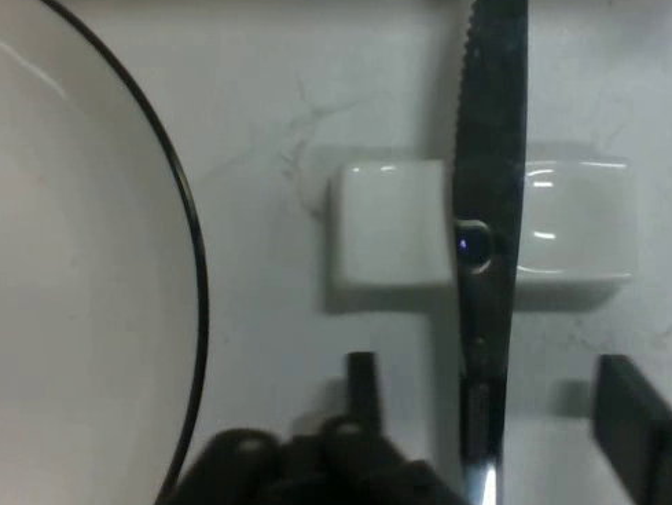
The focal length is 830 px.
The distance between the lens and the spot at <312, 77> is 21 cm.
Looking through the camera, the spot at <569, 244> is about 19 cm away.
distance from the spot at <312, 77> to the spot at <428, 412> is roughly 9 cm
The spot at <492, 241> lies at roughly 19 cm from the camera.
